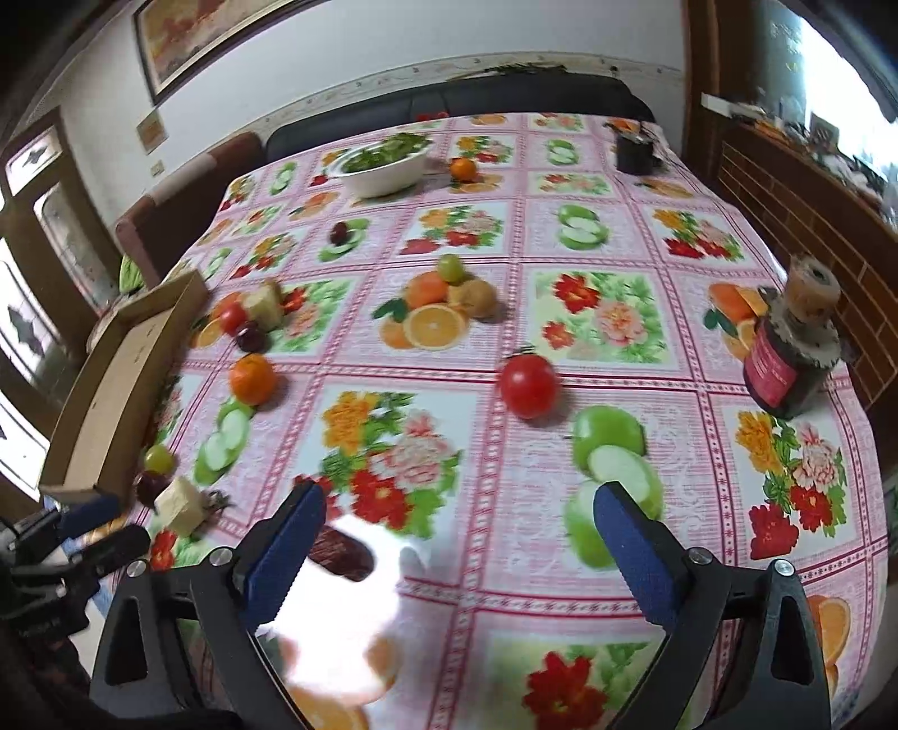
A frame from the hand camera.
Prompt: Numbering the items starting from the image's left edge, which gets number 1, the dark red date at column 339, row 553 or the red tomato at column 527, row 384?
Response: The dark red date

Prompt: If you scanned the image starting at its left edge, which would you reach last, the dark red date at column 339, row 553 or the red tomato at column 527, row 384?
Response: The red tomato

